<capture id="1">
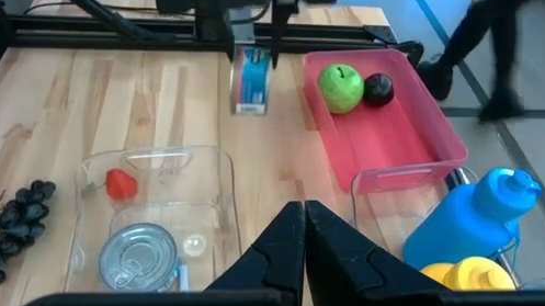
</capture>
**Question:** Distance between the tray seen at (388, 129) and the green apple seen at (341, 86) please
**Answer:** Roughly 0.120 m.

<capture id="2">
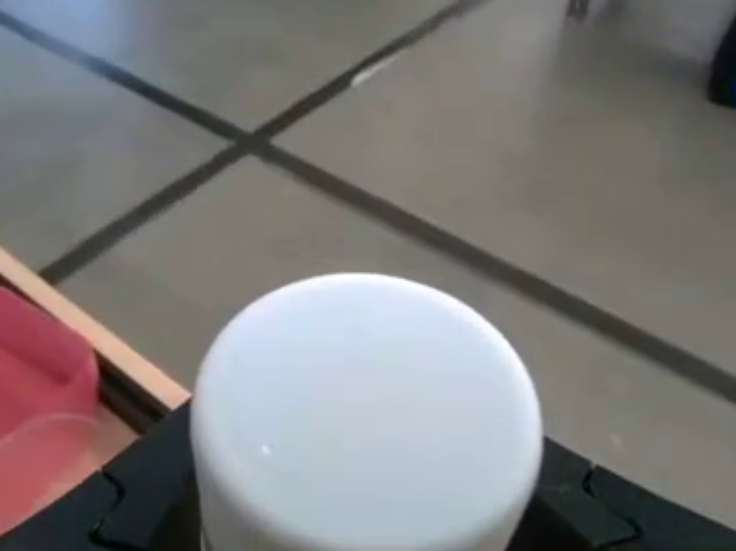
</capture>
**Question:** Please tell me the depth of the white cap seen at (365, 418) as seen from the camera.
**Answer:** Roughly 0.054 m.

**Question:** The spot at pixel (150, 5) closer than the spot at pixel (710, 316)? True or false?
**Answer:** False.

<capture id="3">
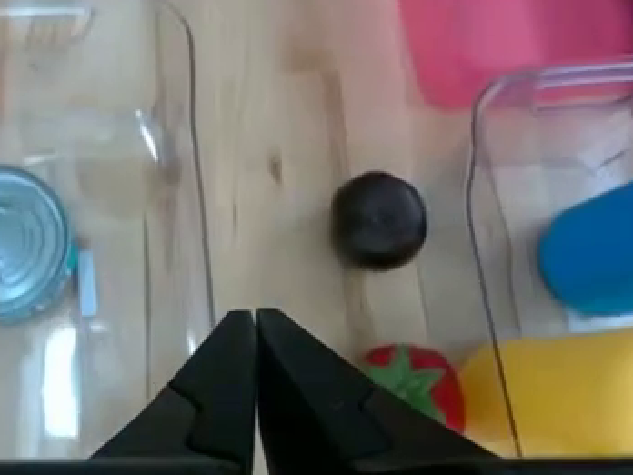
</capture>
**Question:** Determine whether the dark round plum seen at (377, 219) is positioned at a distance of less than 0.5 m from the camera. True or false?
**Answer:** True.

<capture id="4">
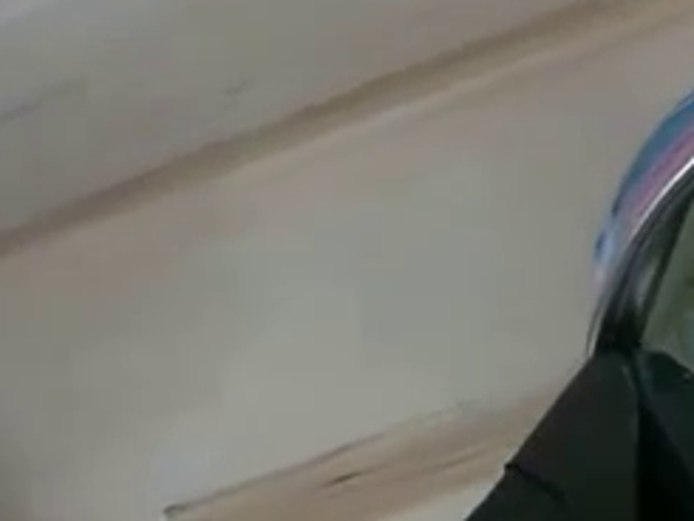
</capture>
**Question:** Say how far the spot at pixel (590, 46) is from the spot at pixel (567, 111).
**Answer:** Roughly 0.011 m.

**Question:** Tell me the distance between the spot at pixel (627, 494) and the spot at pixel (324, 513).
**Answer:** Roughly 0.115 m.

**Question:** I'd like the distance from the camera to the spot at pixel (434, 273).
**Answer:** Roughly 0.155 m.

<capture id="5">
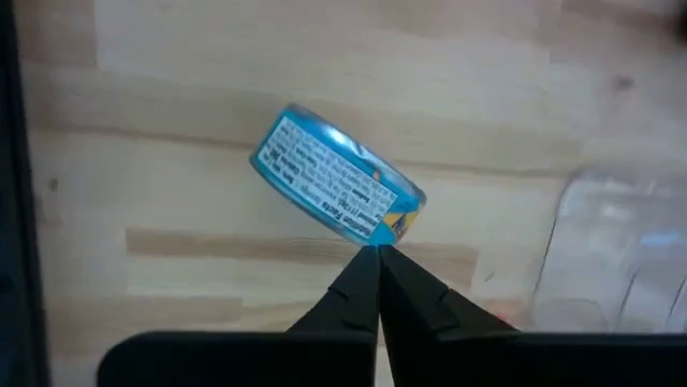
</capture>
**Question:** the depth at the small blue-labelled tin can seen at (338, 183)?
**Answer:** Roughly 0.134 m.

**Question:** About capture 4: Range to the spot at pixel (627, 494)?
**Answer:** Roughly 0.068 m.

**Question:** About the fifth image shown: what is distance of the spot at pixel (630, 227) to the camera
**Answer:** Roughly 0.283 m.

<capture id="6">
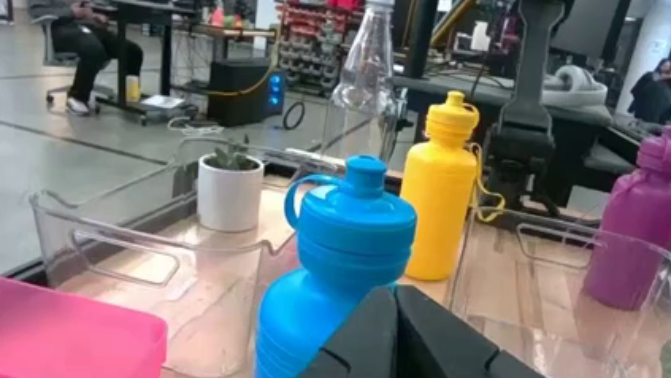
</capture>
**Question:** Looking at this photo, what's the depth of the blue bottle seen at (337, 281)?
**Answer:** Roughly 0.190 m.

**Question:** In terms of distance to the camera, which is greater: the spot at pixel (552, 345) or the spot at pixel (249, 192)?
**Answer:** The spot at pixel (249, 192).

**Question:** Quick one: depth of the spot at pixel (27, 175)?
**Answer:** Roughly 3.083 m.

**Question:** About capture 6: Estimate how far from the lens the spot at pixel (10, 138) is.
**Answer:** Roughly 3.649 m.

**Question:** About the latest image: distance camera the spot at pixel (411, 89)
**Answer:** Roughly 1.116 m.

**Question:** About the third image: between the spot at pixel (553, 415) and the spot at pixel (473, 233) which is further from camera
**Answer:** The spot at pixel (473, 233).

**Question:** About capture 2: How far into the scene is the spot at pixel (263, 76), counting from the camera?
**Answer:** Roughly 2.375 m.

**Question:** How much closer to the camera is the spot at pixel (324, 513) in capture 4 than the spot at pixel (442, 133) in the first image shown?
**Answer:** 0.377 m.

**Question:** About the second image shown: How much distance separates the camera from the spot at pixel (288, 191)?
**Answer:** Roughly 1.936 m.

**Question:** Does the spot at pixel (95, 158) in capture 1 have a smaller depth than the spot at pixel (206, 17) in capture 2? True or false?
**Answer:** True.

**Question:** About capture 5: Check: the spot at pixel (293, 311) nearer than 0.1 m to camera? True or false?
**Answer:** False.

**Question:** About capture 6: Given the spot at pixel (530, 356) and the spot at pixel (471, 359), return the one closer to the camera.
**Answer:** The spot at pixel (471, 359).

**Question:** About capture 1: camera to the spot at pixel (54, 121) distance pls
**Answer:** Roughly 0.551 m.

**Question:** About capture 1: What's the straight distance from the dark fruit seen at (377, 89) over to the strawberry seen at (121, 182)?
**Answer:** Roughly 0.429 m.

